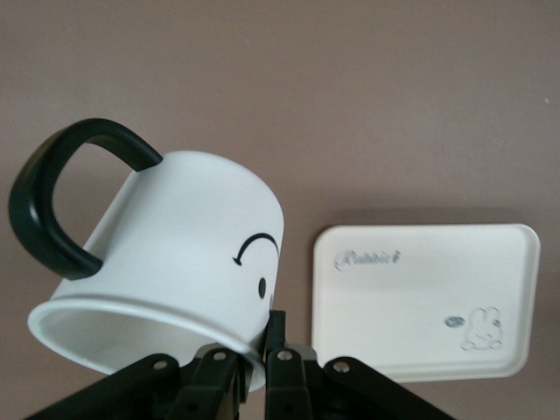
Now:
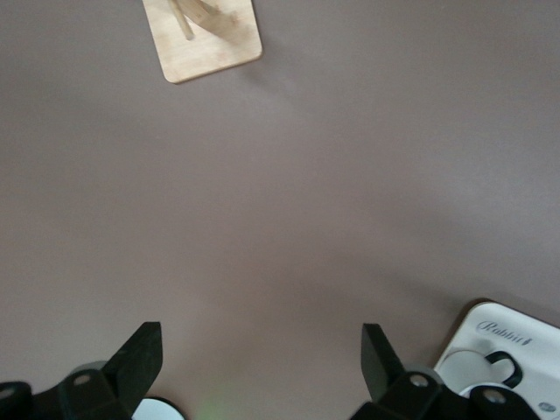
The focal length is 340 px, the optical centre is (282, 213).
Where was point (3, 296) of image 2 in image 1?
out of view
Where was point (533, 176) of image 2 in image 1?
[302, 60]
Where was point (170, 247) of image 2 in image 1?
out of view
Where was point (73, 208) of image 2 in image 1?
out of view
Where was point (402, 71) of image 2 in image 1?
out of view
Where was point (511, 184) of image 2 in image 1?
[284, 79]
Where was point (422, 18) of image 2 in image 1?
out of view
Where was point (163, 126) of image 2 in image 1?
out of view
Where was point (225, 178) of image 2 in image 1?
out of view
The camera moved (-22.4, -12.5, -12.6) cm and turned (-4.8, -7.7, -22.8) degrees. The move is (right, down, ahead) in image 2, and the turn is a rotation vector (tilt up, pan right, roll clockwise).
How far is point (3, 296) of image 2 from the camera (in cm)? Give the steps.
Match in image 1: out of view, so can't triangulate
Depth ≈ 67.9 cm
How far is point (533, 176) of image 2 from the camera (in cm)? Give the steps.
Match in image 1: (302, 60)
Lens distortion: small
Corrected for the turn = (302, 60) rotated by (4.8, 7.7, 22.8) degrees = (417, 51)
Parallax in y = 51 - 176 = -125 px
Pixels from centre = 51 - 213 = -162 px
Depth = (focal length * move down - pixels from centre * move ahead) / parallax = (340 * (-12.5) - (-162) * (-12.6)) / (-125) = (-4250 - 2041.2) / (-125) = -6291.2 / (-125) = 50.3 cm
